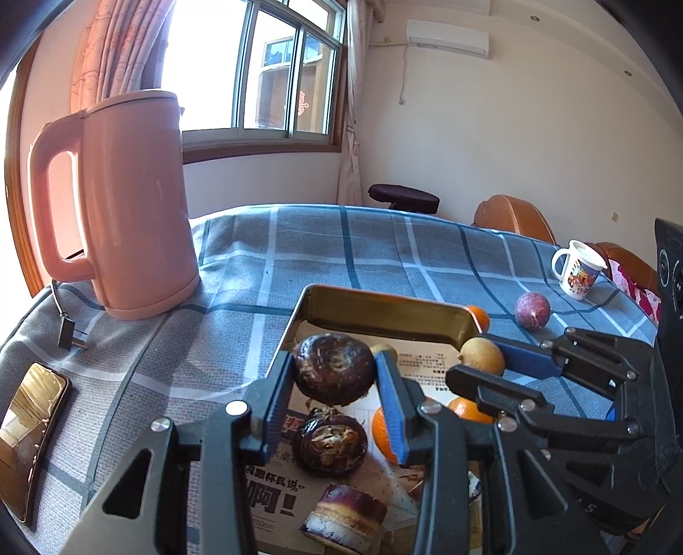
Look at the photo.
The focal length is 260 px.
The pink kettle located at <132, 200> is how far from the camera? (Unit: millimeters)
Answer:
around 184 mm
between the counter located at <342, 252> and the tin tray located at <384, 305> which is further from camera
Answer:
the counter
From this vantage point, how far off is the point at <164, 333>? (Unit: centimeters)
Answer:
around 20 cm
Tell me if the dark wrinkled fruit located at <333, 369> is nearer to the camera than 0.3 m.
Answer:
yes
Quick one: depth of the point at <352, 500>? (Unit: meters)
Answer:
around 0.09 m
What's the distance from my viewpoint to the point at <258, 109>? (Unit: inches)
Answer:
around 50 in
